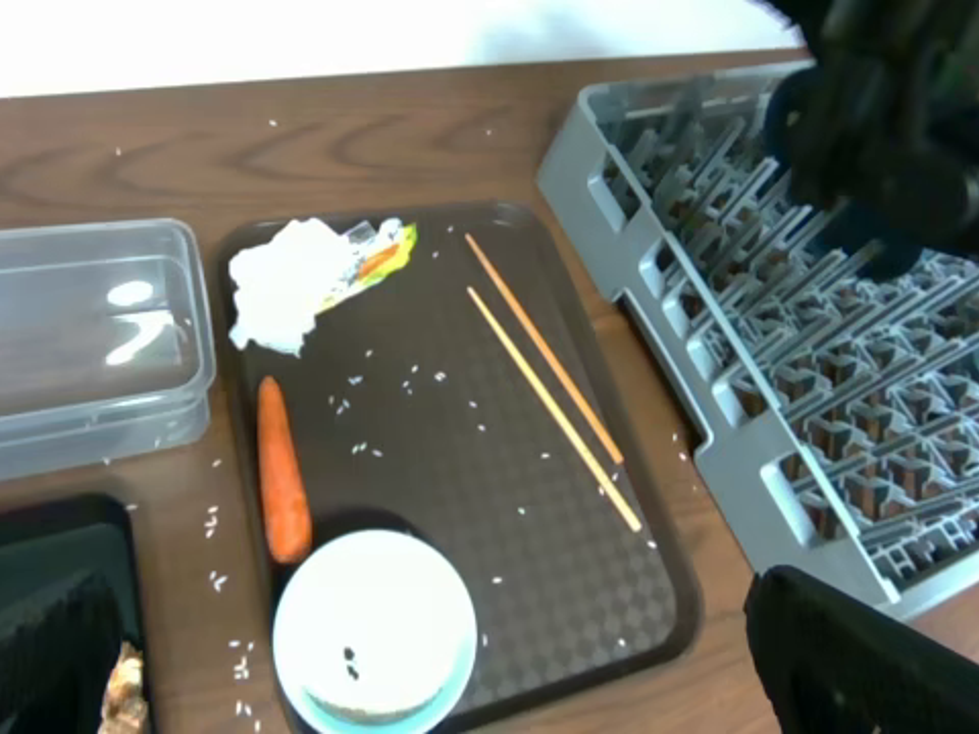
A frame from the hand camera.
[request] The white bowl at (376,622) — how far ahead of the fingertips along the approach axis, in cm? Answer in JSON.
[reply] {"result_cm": 24}
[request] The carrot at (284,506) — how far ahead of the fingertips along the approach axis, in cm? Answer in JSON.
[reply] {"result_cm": 28}
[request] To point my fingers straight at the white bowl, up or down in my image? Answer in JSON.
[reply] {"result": "down"}
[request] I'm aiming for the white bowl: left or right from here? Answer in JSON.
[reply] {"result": "left"}
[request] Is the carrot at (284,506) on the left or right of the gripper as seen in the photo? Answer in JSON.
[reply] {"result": "left"}
